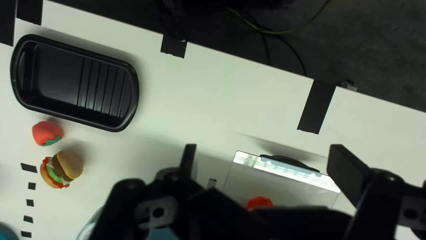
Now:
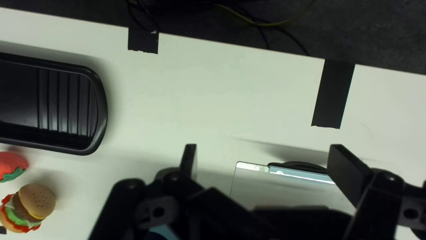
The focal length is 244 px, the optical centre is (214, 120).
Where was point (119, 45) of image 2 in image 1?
[153, 48]
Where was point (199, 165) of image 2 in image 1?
[204, 151]
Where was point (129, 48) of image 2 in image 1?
[161, 50]
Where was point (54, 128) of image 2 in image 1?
[90, 107]
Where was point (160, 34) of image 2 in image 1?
[188, 43]
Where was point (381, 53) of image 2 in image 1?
[367, 71]
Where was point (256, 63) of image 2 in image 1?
[260, 75]
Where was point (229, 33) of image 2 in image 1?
[235, 35]
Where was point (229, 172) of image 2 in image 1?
[229, 159]
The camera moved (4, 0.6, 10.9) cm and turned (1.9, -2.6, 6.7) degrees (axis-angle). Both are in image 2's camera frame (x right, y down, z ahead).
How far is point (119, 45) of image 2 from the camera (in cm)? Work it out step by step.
Match in image 1: (153, 48)
Lens distortion: small
Corrected for the turn = (153, 48) rotated by (-1.9, 2.6, -6.7) degrees = (158, 64)
Parallax in x = 158 - 119 = 39 px
Pixels from centre = 158 - 214 = -56 px
Depth = (focal length * move right - pixels from centre * move ahead) / parallax = (244 * 4 - (-56) * 10.9) / 39 = (976 - (-610.4)) / 39 = 1586.4 / 39 = 40.7 cm
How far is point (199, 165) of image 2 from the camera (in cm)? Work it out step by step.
Match in image 1: (204, 151)
Lens distortion: small
Corrected for the turn = (204, 151) rotated by (-1.9, 2.6, -6.7) degrees = (219, 160)
Parallax in x = 219 - 199 = 20 px
Pixels from centre = 219 - 214 = 5 px
Depth = (focal length * move right - pixels from centre * move ahead) / parallax = (244 * 4 - 5 * 10.9) / 20 = (976 - 54.5) / 20 = 921.5 / 20 = 46.1 cm
